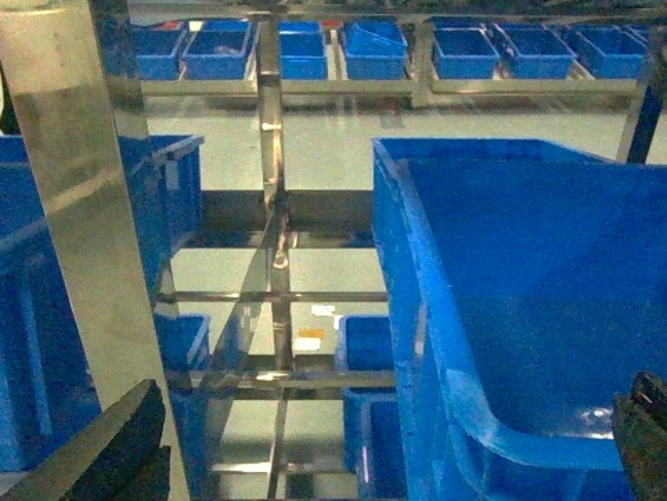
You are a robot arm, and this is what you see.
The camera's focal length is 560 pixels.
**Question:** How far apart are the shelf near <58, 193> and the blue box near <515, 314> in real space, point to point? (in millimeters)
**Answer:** 502 mm

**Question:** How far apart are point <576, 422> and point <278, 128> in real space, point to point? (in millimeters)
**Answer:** 697 mm

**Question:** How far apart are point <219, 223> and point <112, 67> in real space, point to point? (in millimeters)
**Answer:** 819 mm

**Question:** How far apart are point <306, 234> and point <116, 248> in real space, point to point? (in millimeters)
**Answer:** 797 mm

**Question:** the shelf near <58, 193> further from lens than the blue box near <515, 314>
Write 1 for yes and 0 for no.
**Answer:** 0

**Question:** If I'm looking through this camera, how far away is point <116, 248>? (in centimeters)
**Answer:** 25 cm

